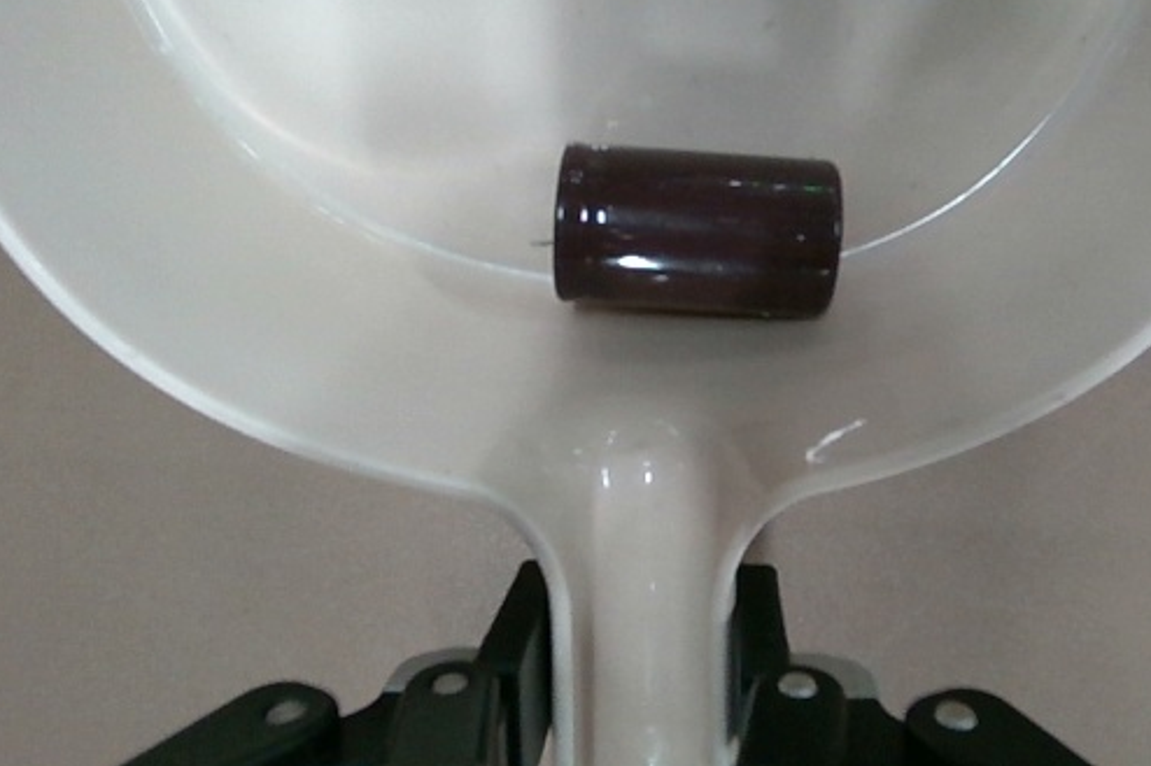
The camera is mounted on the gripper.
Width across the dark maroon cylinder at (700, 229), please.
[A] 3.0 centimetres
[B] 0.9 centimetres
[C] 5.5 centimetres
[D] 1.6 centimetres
[A]
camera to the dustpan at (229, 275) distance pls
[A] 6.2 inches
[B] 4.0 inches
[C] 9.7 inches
[A]
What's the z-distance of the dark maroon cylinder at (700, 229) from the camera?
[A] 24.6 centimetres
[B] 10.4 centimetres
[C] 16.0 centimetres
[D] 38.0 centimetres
[C]
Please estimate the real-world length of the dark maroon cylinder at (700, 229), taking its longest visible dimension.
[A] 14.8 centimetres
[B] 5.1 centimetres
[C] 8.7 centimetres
[B]
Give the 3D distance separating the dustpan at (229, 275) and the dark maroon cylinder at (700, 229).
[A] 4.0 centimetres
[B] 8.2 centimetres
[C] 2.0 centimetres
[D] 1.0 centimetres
[B]
